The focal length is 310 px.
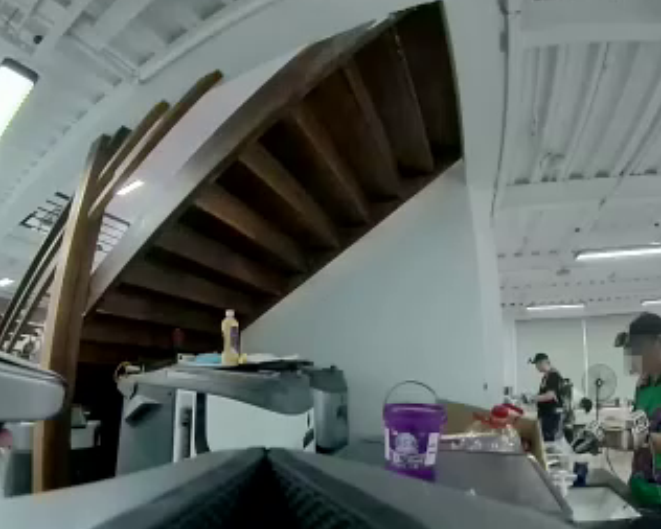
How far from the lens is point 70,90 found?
143.2 cm

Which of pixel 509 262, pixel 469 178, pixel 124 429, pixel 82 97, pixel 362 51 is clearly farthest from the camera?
pixel 509 262

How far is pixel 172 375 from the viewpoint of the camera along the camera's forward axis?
0.924 meters

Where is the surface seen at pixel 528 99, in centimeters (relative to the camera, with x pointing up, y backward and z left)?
(98.1, -169.8, -119.6)

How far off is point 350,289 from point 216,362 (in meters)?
1.216

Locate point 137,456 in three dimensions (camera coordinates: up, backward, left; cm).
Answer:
(-64.9, -81.6, 63.2)

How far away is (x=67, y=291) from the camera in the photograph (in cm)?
125.1

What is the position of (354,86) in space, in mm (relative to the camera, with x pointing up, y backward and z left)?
(765, -1301, -121)

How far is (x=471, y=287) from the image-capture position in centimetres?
196.6

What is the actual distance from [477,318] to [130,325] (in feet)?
7.169

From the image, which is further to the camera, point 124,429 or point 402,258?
point 402,258

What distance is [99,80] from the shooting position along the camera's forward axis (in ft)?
4.700

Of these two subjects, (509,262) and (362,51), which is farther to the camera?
(509,262)

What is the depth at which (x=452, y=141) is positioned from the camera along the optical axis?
2.070 m

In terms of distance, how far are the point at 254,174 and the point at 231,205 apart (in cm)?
23.1

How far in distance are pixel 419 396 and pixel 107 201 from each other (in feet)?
7.003

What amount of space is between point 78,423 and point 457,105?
2907 mm

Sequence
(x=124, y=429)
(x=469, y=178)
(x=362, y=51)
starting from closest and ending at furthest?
1. (x=124, y=429)
2. (x=362, y=51)
3. (x=469, y=178)

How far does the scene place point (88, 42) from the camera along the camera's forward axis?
998 mm

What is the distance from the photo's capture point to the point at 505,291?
4.876 meters

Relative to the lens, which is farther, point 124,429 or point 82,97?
point 82,97

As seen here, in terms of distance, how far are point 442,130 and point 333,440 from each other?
195.0 centimetres

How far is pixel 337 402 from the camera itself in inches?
63.95
